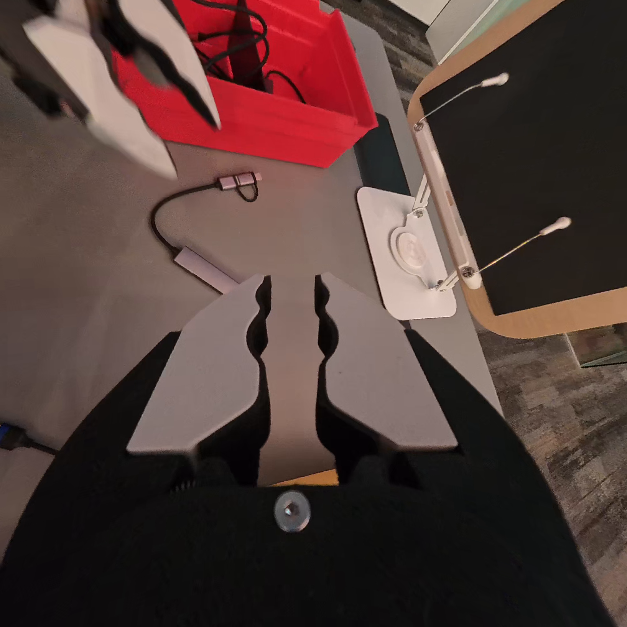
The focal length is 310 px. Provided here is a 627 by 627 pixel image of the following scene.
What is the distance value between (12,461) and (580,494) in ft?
8.103

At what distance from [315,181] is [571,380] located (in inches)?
98.46

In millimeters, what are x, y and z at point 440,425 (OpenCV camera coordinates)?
(28, 24, 71)

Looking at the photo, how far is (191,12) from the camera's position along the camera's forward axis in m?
0.372

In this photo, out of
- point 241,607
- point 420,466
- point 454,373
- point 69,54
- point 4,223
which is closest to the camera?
point 241,607

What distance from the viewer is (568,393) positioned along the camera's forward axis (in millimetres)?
2111

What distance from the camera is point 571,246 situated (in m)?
0.295

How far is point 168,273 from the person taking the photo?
308 mm

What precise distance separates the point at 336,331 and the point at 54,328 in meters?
0.271

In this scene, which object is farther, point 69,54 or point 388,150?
point 388,150

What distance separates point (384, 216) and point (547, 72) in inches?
9.59

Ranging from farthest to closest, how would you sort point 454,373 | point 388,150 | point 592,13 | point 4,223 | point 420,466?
1. point 388,150
2. point 592,13
3. point 4,223
4. point 454,373
5. point 420,466

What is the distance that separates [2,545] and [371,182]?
0.581m

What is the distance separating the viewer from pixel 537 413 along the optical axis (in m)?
1.860

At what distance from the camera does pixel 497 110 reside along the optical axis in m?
0.333

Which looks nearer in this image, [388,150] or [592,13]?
[592,13]

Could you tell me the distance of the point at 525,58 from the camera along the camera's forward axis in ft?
1.054

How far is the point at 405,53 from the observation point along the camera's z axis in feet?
8.131

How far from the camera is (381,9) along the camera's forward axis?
8.215 feet

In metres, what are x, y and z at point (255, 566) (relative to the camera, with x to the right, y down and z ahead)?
(-0.009, 0.036, 0.046)

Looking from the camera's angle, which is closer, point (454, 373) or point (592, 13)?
point (454, 373)

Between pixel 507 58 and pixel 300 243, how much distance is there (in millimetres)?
302

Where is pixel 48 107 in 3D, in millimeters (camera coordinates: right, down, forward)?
(-154, -120, 163)
